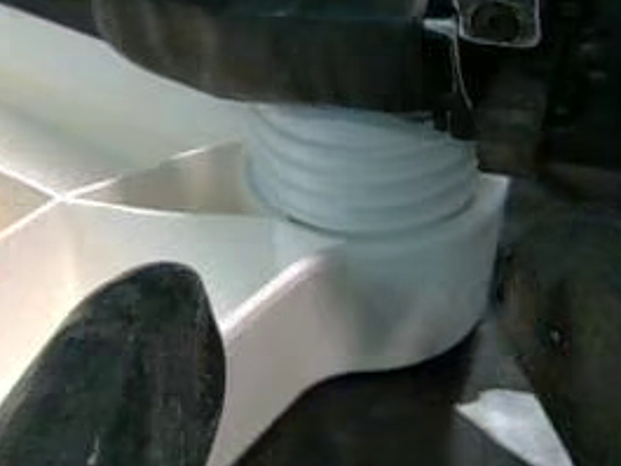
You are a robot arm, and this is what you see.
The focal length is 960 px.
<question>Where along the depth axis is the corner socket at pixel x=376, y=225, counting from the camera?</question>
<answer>0.172 m</answer>
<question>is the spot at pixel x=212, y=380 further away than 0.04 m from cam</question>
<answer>yes</answer>
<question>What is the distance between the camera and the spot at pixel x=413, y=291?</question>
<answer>0.183 m</answer>
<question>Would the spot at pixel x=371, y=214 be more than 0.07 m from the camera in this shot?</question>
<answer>yes</answer>
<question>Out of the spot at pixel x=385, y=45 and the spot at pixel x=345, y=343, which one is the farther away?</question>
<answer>the spot at pixel x=345, y=343</answer>
